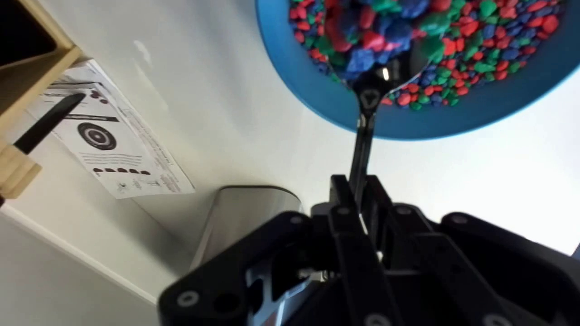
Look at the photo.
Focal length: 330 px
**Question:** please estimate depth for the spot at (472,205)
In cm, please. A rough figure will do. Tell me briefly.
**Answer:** 37 cm.

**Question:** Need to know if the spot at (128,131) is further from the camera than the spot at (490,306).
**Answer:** yes

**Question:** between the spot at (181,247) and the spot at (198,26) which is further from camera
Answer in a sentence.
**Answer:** That would be the spot at (181,247).

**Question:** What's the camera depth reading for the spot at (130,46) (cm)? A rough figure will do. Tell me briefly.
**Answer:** Somewhere near 29 cm.

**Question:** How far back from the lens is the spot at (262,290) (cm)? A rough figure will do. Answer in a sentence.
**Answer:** It's about 10 cm away.

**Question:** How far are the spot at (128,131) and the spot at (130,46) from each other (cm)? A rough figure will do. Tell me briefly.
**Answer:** Looks like 11 cm.

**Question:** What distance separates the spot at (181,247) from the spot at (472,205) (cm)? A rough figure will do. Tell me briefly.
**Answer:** roughly 48 cm

